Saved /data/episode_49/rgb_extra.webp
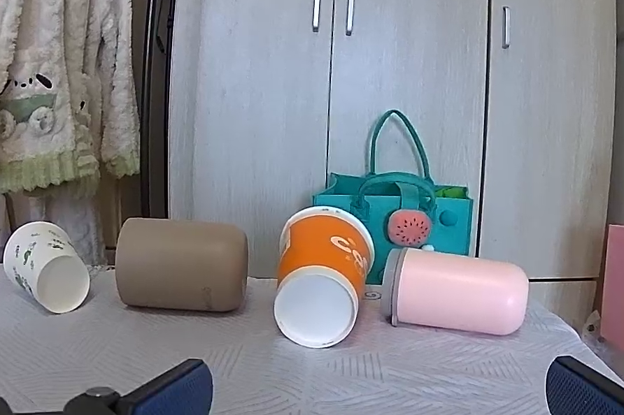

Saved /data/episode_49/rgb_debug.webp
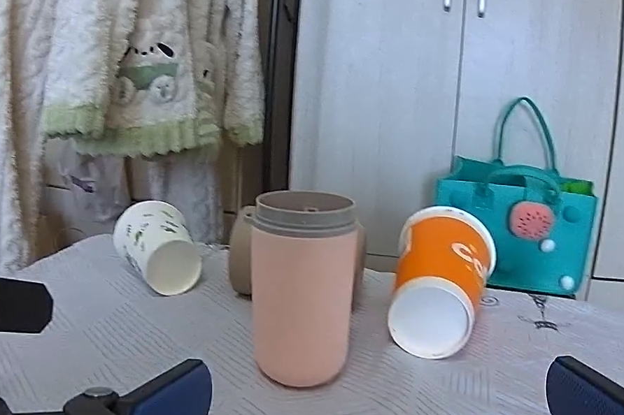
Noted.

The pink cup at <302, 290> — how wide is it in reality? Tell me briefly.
About 0.059 m, judging by the image.
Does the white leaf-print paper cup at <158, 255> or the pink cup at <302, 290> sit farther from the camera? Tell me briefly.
The farther one is the white leaf-print paper cup.
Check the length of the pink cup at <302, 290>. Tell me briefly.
It comes to about 0.121 m.
